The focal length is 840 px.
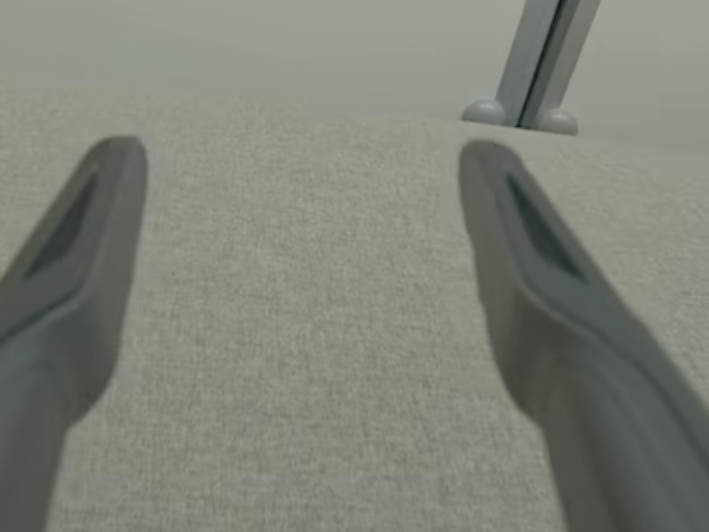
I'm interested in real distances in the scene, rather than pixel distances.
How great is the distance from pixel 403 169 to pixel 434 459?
16.8 centimetres

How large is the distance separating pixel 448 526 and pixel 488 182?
0.547 feet

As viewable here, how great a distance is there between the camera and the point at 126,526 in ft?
0.739

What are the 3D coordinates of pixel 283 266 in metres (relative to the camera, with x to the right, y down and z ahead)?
(-0.026, 0.000, 0.313)

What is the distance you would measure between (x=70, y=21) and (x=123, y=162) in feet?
2.126

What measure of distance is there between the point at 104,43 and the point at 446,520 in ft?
1.868

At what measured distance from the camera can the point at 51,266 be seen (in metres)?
0.083

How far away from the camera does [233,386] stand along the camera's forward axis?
26.5cm

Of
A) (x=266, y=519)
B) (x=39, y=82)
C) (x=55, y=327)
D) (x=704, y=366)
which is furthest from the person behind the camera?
(x=39, y=82)

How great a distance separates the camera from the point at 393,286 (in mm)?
316

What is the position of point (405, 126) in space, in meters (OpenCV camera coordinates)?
(0.027, -0.073, 0.433)

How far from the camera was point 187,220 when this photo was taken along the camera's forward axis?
32.5 cm

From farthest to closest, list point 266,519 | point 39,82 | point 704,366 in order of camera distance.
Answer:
point 39,82
point 704,366
point 266,519

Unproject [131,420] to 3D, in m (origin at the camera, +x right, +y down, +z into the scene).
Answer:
(-0.064, 0.044, 0.248)

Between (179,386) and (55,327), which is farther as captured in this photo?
(179,386)

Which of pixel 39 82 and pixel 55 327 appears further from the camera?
pixel 39 82

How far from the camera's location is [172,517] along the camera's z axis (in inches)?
9.04

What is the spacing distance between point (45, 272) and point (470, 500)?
0.191m

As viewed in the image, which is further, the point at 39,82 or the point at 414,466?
the point at 39,82

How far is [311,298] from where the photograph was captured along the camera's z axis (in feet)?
0.990

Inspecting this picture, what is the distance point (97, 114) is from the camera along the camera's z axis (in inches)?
15.17

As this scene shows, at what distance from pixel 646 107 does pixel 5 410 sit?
0.786m

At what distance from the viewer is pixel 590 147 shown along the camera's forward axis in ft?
1.477
